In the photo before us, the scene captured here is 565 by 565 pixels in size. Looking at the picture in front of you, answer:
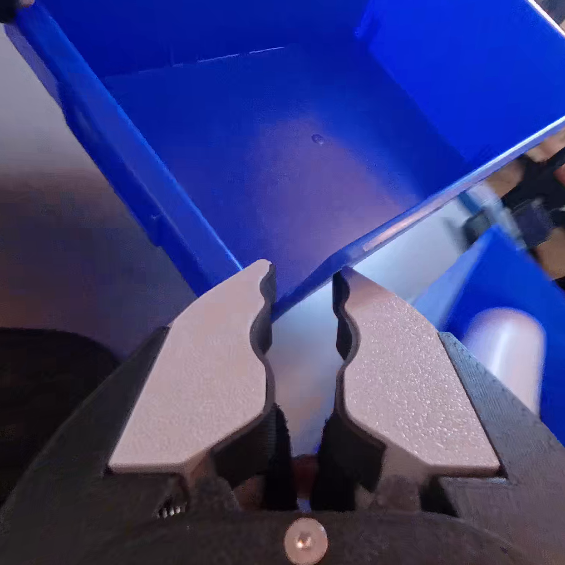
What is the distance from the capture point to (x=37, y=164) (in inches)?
10.13

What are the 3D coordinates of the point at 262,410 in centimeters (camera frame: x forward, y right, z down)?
(7.3, -0.4, 2.6)

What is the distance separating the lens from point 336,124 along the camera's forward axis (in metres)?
0.29

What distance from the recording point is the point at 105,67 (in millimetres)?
231

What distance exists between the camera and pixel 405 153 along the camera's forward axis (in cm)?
29.9

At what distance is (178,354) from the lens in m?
0.09

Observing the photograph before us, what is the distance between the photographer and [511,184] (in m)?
2.60

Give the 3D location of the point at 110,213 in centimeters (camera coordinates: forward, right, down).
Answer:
(26.4, -11.8, -4.8)

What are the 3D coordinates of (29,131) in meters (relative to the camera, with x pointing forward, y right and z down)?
(0.269, -0.174, -0.105)

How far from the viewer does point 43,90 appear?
294 millimetres

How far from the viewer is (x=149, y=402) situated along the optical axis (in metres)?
0.08

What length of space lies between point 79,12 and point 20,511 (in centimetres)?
23.6

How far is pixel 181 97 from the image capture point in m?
0.25
